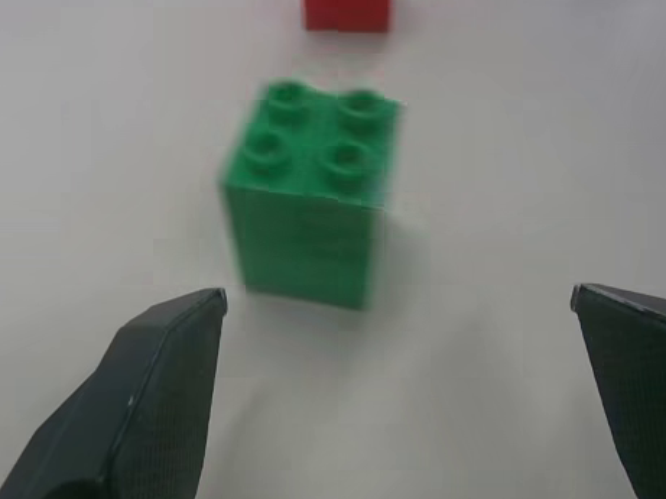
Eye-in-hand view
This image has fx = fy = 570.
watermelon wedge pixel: watermelon wedge not visible
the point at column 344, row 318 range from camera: 125 mm
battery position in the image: not visible
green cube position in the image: column 312, row 188
